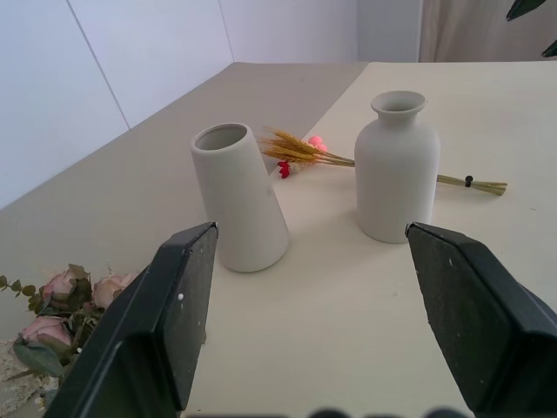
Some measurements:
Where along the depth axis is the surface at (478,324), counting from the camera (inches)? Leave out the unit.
2.7
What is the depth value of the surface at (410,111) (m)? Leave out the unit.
0.280
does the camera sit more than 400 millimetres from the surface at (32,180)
yes
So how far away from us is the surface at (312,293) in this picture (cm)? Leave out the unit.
33.0
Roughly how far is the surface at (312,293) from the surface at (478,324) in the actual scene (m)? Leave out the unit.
0.268
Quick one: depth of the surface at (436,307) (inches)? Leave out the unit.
3.5
